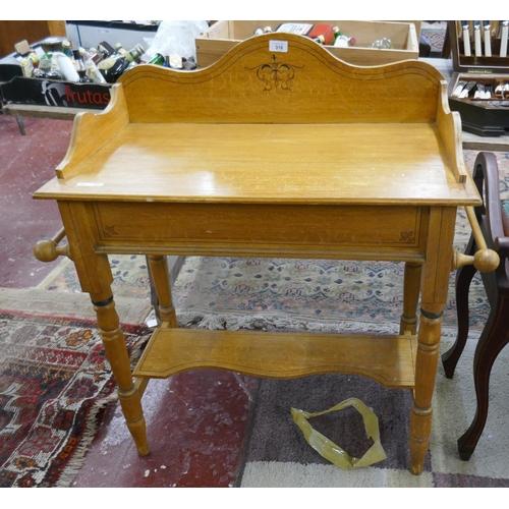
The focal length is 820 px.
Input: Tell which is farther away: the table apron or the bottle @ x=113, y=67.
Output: bottle
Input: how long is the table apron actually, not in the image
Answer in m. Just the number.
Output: 0.64
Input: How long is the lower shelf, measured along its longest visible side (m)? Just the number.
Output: 0.63
